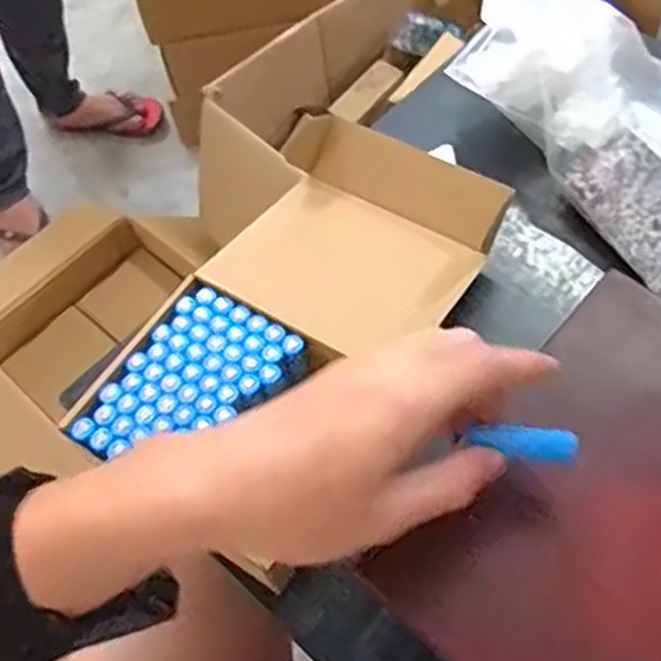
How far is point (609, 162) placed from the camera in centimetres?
59.4

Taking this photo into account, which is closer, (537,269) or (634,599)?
(634,599)

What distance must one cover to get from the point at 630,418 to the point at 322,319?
21.0 centimetres

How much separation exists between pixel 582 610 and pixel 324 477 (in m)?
0.136

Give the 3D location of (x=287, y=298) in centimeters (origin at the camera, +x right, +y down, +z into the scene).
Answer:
(-2.8, -2.3, 54.1)

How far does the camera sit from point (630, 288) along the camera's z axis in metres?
0.425

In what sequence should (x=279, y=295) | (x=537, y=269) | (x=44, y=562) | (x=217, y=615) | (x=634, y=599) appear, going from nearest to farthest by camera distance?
(x=44, y=562) < (x=634, y=599) < (x=279, y=295) < (x=537, y=269) < (x=217, y=615)

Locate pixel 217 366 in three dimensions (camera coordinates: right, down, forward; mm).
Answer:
(-71, 21, 518)

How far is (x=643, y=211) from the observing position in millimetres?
567

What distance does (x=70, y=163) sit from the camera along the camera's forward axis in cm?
166.5

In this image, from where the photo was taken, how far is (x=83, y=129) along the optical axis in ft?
5.475

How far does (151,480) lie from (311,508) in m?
0.061

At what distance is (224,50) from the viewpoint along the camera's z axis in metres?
1.529

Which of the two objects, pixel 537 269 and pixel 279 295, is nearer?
pixel 279 295

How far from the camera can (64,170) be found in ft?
5.429

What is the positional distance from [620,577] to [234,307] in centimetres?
29.0

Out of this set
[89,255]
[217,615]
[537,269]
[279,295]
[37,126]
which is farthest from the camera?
[37,126]

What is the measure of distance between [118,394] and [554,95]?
1.292ft

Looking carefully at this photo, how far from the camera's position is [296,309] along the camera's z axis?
0.535 meters

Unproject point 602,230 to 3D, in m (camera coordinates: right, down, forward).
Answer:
(0.204, -0.075, 0.585)

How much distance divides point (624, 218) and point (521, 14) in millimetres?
192

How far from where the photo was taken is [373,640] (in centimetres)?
48.0
